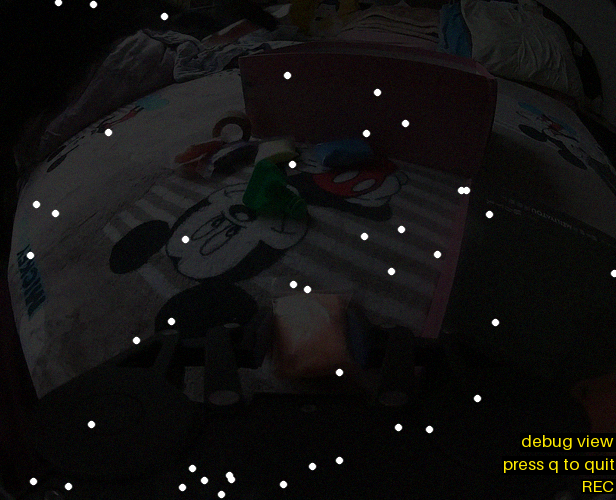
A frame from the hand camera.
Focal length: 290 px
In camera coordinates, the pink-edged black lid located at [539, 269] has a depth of 5.1 inches.
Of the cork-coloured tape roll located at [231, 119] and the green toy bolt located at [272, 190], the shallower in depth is the green toy bolt.
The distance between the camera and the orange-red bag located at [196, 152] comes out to 11.0 inches.
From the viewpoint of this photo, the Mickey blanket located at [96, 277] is 7.6 inches away.
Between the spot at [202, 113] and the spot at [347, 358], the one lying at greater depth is the spot at [202, 113].
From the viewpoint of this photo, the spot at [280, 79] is 10.6 inches away.
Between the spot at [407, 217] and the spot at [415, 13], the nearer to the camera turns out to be the spot at [407, 217].
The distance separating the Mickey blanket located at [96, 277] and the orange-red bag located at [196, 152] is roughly 6.5 inches.
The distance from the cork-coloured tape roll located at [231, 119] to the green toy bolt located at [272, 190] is 5.8 inches.
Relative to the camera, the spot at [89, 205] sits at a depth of 10.6 inches.
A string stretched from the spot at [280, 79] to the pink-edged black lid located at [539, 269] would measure 11.5 inches.
